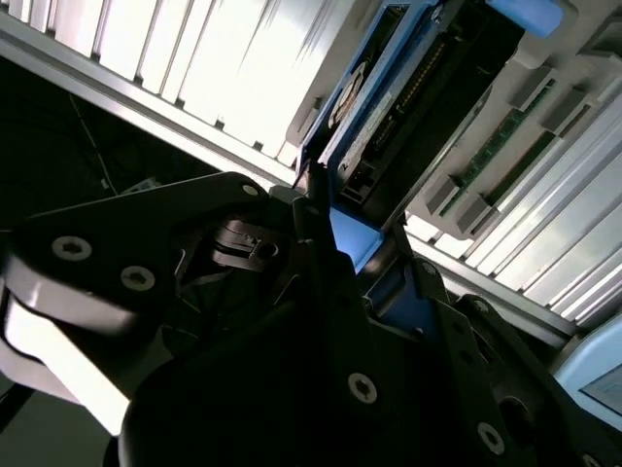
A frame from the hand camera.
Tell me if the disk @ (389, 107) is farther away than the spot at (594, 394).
no
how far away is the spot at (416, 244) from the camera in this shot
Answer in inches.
15.5 inches
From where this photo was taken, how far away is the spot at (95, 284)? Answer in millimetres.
65 millimetres
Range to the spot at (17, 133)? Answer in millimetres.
1223 millimetres
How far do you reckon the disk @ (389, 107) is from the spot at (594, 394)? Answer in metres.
0.477 metres
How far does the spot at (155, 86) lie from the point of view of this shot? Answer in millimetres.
337 millimetres
